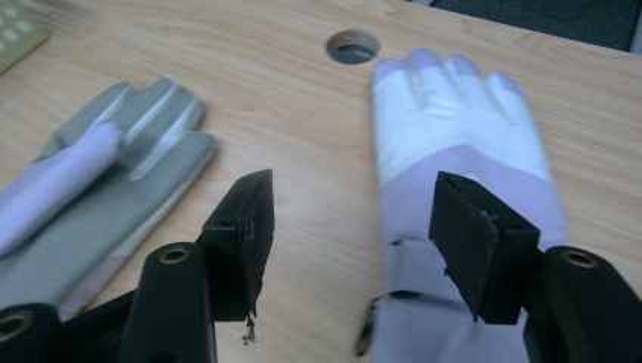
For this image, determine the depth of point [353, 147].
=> 249 mm or so.
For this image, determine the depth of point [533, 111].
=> 258 mm or so.
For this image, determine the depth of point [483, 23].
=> 313 mm or so.
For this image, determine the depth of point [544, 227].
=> 180 mm or so.
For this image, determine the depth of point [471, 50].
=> 295 mm or so.
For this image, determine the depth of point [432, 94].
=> 221 mm or so.
